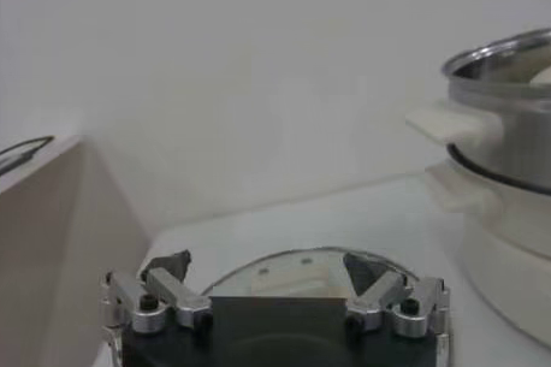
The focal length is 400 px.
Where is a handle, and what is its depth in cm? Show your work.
Location: (452, 123)
Edges: (412, 113), (501, 138)
Span in the image = sqrt((501 - 412)^2 + (138 - 113)^2) = 92 px
True span ≈ 7.5 cm
Depth = focal length * true span / span in the image = 400 * 7.5 / 92 = 32.6 cm
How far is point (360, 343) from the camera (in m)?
0.138
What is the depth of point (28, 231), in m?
0.722
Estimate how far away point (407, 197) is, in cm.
59.2
